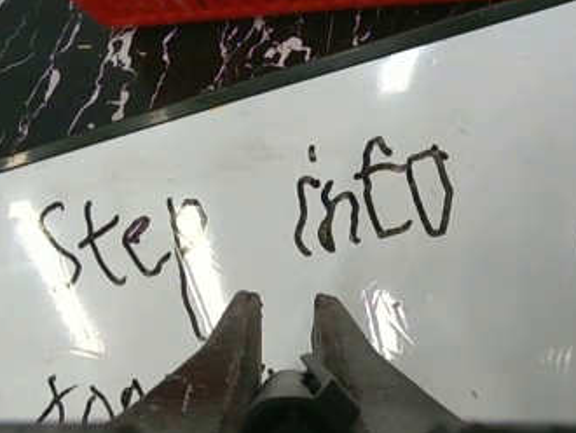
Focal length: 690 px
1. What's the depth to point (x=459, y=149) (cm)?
21.0 cm
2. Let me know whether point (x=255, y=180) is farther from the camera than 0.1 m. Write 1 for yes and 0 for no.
1
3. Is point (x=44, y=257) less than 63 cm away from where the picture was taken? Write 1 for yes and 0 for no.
1
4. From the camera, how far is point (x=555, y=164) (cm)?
20.3 cm
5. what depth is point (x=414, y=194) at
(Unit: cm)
21.6 cm
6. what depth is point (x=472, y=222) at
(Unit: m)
0.212 m
